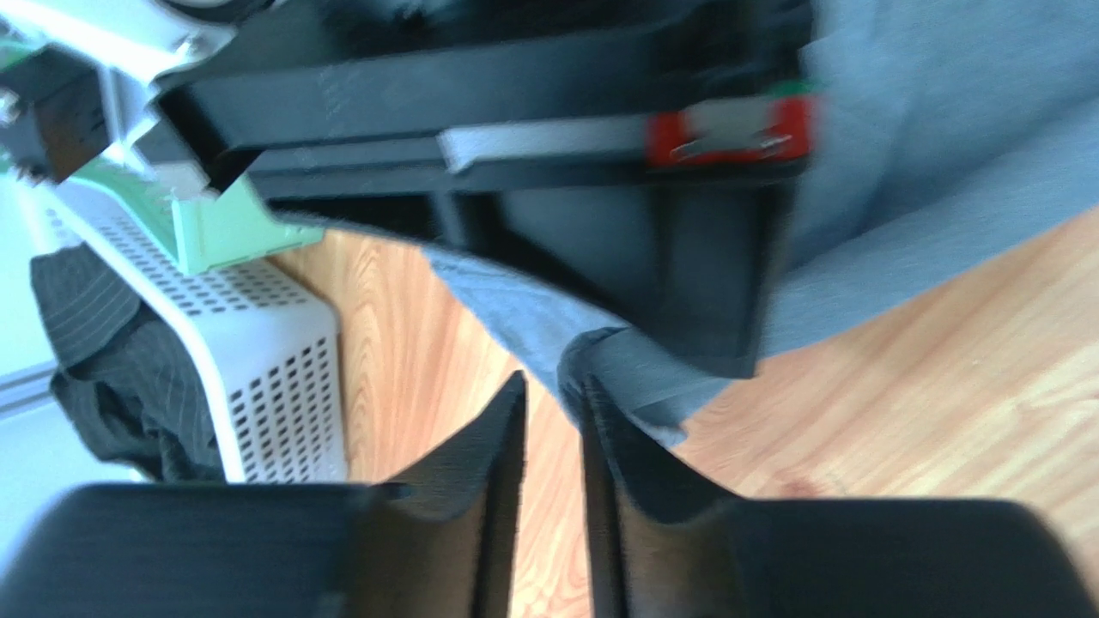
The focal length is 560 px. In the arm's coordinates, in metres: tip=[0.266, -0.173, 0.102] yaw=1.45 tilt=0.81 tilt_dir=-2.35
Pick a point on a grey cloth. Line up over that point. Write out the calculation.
Grey cloth: at (956, 168)
Where the gripper would land: (707, 292)
Error right in the picture: about 0.068 m
Error up in the picture: about 0.055 m
Picture right, in the arm's axes = (cos(yaw), sin(yaw)) = (cos(1.45), sin(1.45)) = (0.121, 0.993)
Picture up, in the arm's axes = (-sin(yaw), cos(yaw)) = (-0.993, 0.121)
Move = error right * picture right + error up * picture up = 0.068 * (0.121, 0.993) + 0.055 * (-0.993, 0.121) = (-0.046, 0.074) m
New position = tip + move = (0.266, -0.173) + (-0.046, 0.074) = (0.220, -0.099) m
Length of the move = sqrt((-0.046)^2 + 0.074^2) = 0.087 m
Lined up before moving (within 0.02 m)? 0.087 >= 0.02, so no
